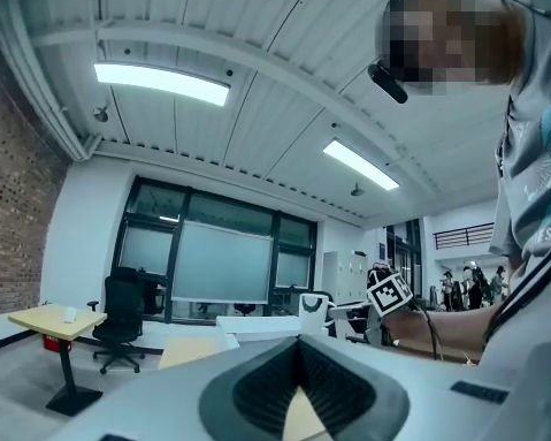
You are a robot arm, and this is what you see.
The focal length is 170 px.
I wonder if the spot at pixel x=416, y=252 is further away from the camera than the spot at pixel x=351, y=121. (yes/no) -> Yes
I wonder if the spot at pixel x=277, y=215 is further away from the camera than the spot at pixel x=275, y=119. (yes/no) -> Yes
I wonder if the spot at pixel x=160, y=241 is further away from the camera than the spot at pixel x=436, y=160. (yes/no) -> Yes
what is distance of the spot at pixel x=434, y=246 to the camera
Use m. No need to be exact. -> 5.3 m
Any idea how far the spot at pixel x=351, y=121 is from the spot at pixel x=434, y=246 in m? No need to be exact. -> 7.1 m
